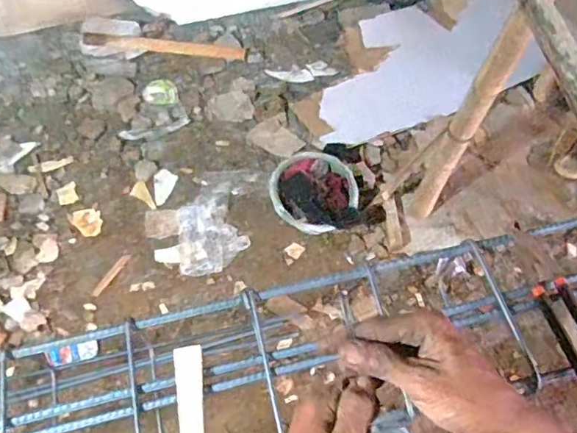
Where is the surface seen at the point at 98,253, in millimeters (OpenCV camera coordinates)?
(-565, 113, 1583)

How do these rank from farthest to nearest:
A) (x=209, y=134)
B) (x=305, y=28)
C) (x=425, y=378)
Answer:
1. (x=305, y=28)
2. (x=209, y=134)
3. (x=425, y=378)

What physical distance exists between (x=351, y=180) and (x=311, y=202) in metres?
0.15

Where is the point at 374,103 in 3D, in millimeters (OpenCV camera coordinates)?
(299, -392, 1824)

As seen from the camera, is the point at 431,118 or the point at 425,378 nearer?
the point at 425,378

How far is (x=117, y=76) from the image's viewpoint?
6.332 feet

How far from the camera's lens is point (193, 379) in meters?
0.62

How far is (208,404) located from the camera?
4.153 feet

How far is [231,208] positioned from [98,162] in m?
0.47

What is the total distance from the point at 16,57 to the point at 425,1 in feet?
5.02

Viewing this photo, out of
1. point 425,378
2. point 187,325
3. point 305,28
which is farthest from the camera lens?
point 305,28

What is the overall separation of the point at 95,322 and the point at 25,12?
1.12 metres

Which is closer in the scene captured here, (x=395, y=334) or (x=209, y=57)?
(x=395, y=334)

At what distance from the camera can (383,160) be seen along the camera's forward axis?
1.69 m

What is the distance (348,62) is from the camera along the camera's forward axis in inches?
77.70

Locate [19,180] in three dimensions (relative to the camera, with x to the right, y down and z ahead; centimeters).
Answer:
(-84.8, -11.2, 169.4)

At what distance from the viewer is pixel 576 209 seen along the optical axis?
5.314 ft

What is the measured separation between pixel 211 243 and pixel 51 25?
3.299 feet

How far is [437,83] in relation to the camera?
1876 mm

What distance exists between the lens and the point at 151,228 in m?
1.61

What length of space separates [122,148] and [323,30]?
87.8cm

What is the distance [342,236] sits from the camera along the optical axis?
160.2 cm
